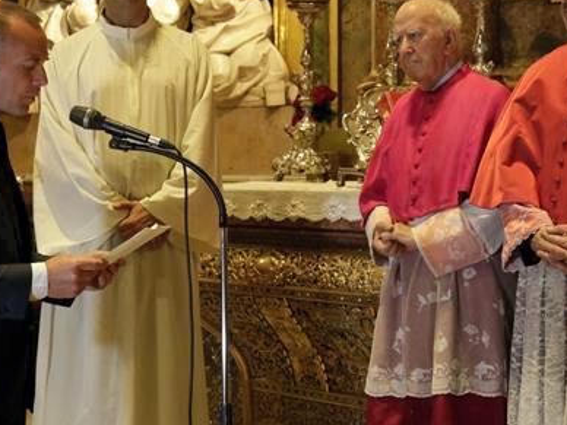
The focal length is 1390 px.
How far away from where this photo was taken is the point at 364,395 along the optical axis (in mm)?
5294

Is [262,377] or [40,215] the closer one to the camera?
[40,215]

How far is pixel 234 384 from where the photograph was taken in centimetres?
580

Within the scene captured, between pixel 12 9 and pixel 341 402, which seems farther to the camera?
pixel 341 402

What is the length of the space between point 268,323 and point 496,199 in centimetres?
181

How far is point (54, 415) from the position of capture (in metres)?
4.67

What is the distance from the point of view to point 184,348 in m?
4.72

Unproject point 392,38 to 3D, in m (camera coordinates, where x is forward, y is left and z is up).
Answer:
(4.60, -0.36, 0.58)

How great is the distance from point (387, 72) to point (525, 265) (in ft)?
6.90

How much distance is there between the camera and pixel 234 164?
7203mm

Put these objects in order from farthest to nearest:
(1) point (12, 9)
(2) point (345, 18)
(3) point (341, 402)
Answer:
1. (2) point (345, 18)
2. (3) point (341, 402)
3. (1) point (12, 9)

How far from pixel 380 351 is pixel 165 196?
0.85 metres

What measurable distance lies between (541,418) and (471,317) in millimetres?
483

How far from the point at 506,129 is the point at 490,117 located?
250 millimetres

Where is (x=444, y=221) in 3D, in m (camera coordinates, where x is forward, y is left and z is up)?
(4.24, -0.49, -0.03)

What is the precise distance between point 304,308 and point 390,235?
1124 millimetres

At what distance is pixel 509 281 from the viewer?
169 inches

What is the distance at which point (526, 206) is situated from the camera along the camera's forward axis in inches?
154

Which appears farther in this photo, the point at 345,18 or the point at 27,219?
the point at 345,18

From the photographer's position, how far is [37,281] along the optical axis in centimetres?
313

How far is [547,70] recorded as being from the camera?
4.09 meters

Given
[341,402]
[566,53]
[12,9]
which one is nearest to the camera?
[12,9]

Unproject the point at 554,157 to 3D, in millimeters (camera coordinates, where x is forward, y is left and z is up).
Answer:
(3957, -776, 159)
